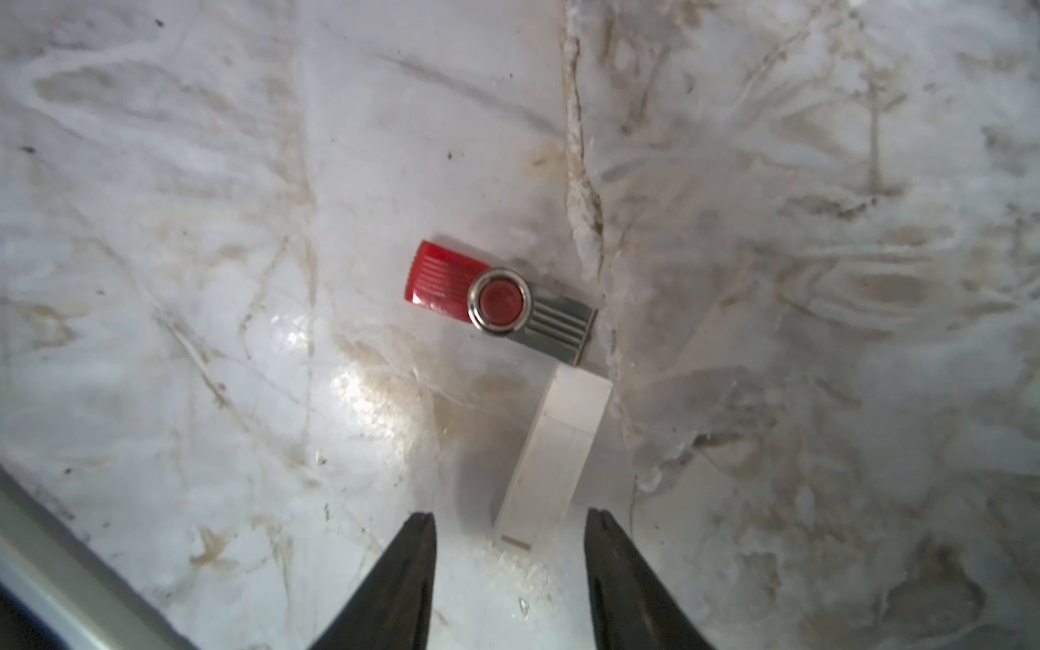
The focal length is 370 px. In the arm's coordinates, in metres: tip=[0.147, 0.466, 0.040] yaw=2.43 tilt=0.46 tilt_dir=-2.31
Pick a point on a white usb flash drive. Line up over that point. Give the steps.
White usb flash drive: at (554, 455)
Spot straight below the gripper: (514, 507)
Gap right in the image ≈ 0.012 m
Gap up in the image ≈ 0.014 m
Image right, in the arm's axes = (cos(yaw), sin(yaw)) = (cos(2.43), sin(2.43)) = (-0.757, 0.653)
Image up, in the arm's axes = (-sin(yaw), cos(yaw)) = (-0.653, -0.757)
Move = gap right × image right + gap up × image up = 0.012 × (-0.757, 0.653) + 0.014 × (-0.653, -0.757) = (-0.018, -0.003) m
New position = tip + move = (0.147, 0.466) + (-0.018, -0.003) = (0.129, 0.463) m
Length of the move = √((-0.018)² + (-0.003)²) = 0.018 m
Lined up to begin with (within 0.02 m)? 0.018 < 0.02, so yes
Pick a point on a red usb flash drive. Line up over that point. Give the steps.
Red usb flash drive: at (498, 295)
Spot straight below the gripper: (514, 507)
Gap right in the image ≈ -0.005 m
Gap up in the image ≈ 0.058 m
Image right, in the arm's axes = (cos(yaw), sin(yaw)) = (cos(2.43), sin(2.43)) = (-0.757, 0.653)
Image up, in the arm's axes = (-sin(yaw), cos(yaw)) = (-0.653, -0.757)
Move = gap right × image right + gap up × image up = -0.005 × (-0.757, 0.653) + 0.058 × (-0.653, -0.757) = (-0.034, -0.047) m
New position = tip + move = (0.147, 0.466) + (-0.034, -0.047) = (0.113, 0.419) m
Length of the move = √((-0.034)² + (-0.047)²) = 0.058 m
Lined up to begin with (within 0.02 m)? 0.058 ≥ 0.02, so no
